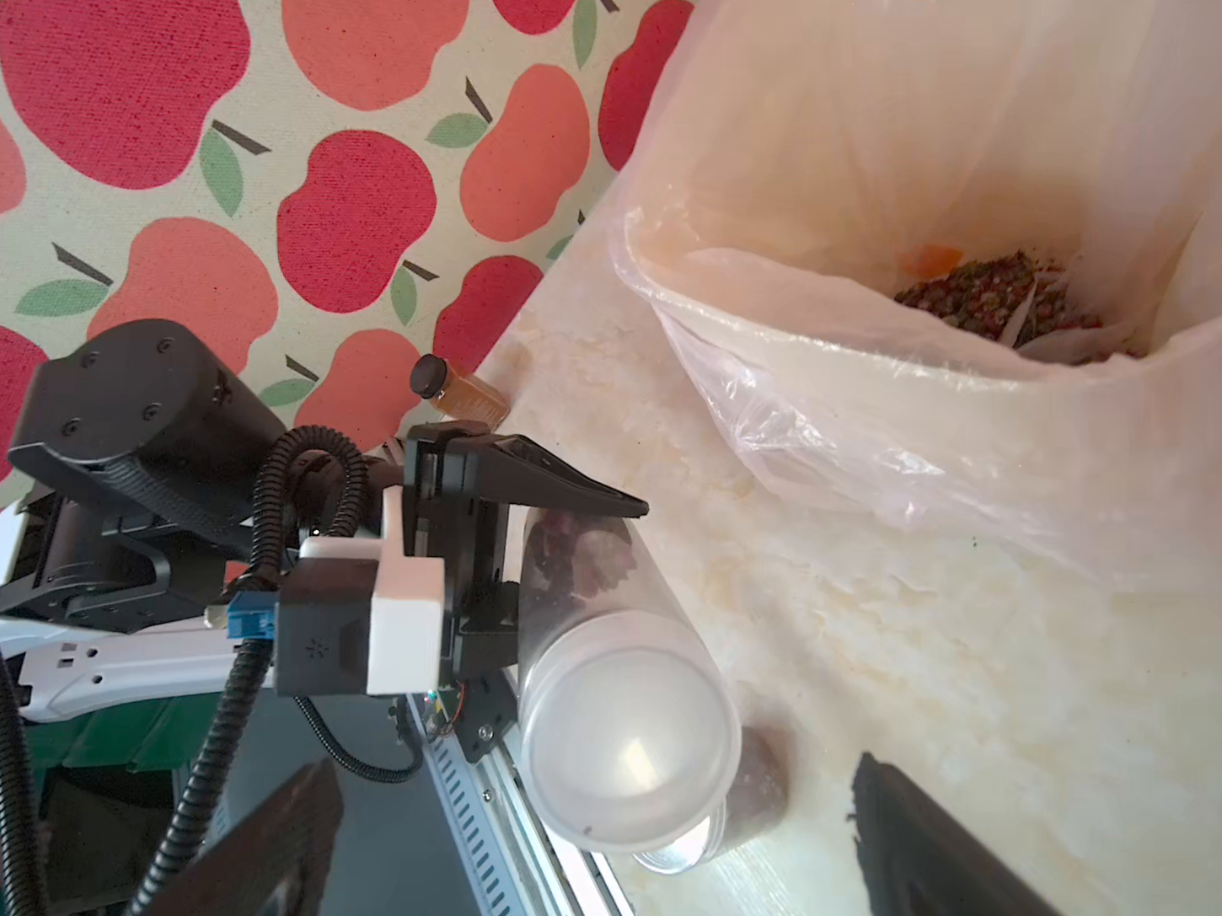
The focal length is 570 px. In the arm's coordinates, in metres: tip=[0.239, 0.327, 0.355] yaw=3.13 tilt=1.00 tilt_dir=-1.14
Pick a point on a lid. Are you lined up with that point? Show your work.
Lid: pixel (629, 720)
Spot straight below the gripper: (709, 783)
Gap right in the picture ≈ -0.013 m
Gap up in the picture ≈ 0.013 m
Picture right, in the arm's axes = (cos(yaw), sin(yaw)) = (cos(3.13), sin(3.13)) = (-1.000, 0.012)
Picture up, in the arm's axes = (-sin(yaw), cos(yaw)) = (-0.012, -1.000)
Move = gap right · picture right + gap up · picture up = -0.013 · (-1.000, 0.012) + 0.013 · (-0.012, -1.000) = (0.013, -0.013) m
Target = tip + move = (0.239, 0.327) + (0.013, -0.013) = (0.252, 0.314) m
Length of the move = √(0.013² + (-0.013)²) = 0.018 m
Lined up (within 0.02 m)? 0.018 < 0.02, so yes
